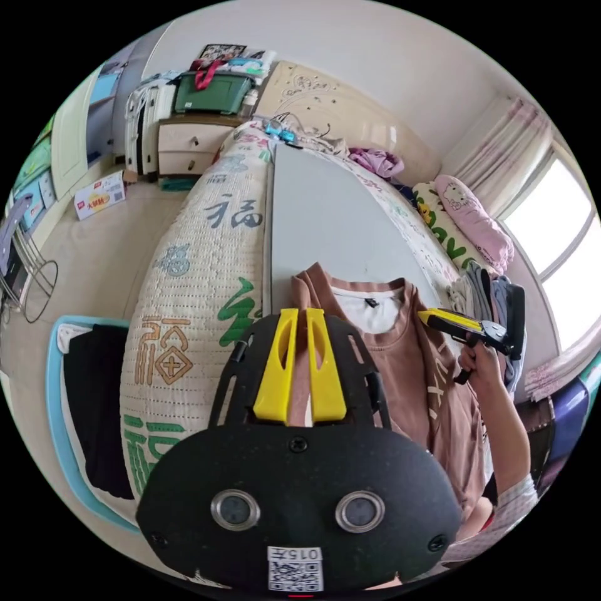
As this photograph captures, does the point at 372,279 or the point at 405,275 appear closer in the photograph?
the point at 372,279

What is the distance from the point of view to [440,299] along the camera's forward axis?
1.534ft

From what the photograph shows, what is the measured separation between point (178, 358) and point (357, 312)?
9.91 inches

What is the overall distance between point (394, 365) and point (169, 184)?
160.1 centimetres

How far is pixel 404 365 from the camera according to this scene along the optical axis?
9.75 inches

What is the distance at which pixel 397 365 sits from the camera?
24.3 cm

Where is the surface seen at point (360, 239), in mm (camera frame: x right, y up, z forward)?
(142, 164, 402)

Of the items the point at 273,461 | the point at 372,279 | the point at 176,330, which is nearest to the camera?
the point at 273,461

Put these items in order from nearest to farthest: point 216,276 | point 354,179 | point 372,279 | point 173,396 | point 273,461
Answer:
point 273,461 → point 173,396 → point 216,276 → point 372,279 → point 354,179

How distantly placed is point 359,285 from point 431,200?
1.488 meters

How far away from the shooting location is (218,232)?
0.270 m

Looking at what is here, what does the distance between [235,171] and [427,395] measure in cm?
69.3

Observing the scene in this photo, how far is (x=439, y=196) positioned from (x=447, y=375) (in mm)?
1547

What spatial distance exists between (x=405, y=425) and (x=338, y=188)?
0.702 meters

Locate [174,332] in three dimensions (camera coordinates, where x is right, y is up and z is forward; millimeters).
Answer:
(-150, -31, 173)

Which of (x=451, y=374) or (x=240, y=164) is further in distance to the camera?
(x=240, y=164)

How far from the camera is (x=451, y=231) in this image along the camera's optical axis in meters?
0.936

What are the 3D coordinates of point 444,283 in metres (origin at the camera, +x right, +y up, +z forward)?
(0.565, 0.091, 0.566)

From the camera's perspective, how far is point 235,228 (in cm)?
28.7

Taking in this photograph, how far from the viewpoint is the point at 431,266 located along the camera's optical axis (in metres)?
0.583

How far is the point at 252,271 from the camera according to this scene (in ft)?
0.824

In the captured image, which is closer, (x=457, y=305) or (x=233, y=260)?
(x=233, y=260)

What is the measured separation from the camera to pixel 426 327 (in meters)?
0.287
